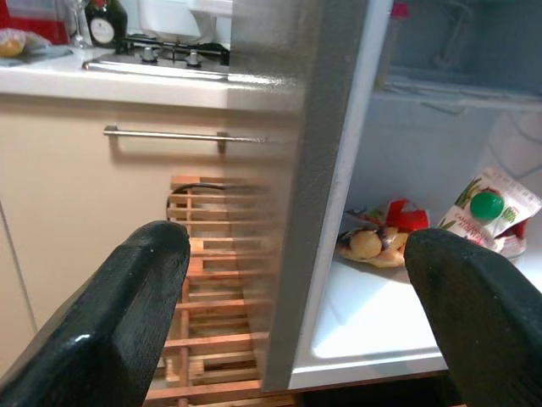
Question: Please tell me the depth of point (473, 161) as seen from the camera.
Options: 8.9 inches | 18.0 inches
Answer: 18.0 inches

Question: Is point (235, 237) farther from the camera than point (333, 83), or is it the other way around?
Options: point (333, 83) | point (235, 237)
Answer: point (235, 237)

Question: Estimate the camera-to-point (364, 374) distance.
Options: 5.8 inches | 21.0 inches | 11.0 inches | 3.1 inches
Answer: 11.0 inches

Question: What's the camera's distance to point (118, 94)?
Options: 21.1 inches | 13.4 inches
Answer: 21.1 inches

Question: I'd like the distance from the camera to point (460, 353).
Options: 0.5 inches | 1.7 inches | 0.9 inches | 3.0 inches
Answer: 3.0 inches

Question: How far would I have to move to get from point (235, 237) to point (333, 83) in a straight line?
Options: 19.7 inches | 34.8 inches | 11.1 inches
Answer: 11.1 inches

